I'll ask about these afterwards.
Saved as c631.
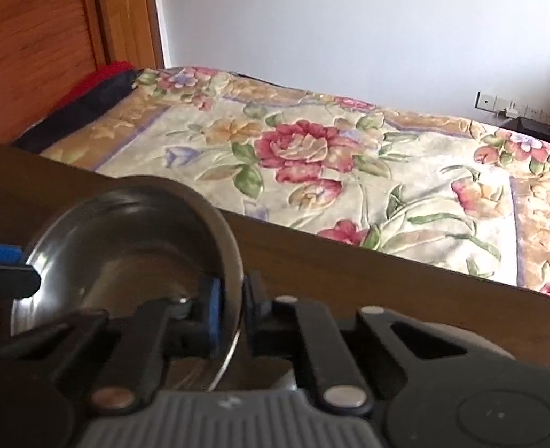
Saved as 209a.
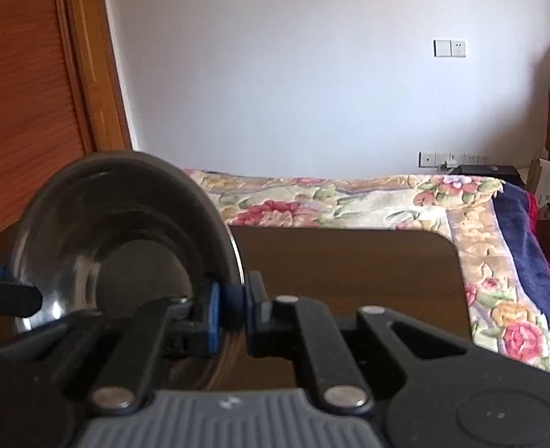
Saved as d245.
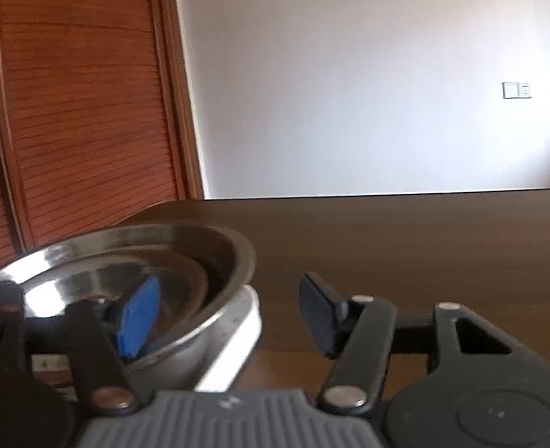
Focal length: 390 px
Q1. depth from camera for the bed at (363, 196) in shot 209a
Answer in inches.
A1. about 49.9 inches

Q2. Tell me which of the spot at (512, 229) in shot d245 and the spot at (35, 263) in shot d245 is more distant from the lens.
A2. the spot at (512, 229) in shot d245

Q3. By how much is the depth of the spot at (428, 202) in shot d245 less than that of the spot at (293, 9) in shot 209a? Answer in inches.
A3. 53.4 inches

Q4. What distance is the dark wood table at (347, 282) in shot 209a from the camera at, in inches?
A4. about 14.6 inches

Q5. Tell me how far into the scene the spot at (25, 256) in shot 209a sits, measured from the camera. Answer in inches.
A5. about 6.1 inches

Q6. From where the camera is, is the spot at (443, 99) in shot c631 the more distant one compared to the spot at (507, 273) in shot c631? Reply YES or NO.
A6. YES

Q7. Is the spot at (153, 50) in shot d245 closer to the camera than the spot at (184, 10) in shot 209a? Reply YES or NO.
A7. YES

